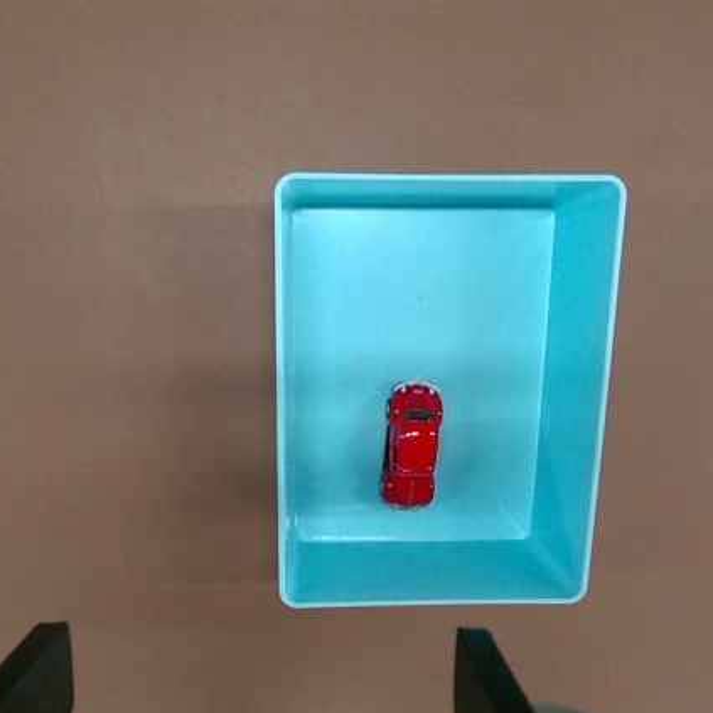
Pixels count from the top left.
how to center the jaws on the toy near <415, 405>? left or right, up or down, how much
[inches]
3.9 right, 0.7 up
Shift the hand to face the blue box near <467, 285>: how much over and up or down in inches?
5.8 right, 4.6 up
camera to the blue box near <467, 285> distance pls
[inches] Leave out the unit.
21.8
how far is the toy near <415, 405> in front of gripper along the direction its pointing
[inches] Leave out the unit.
14.9
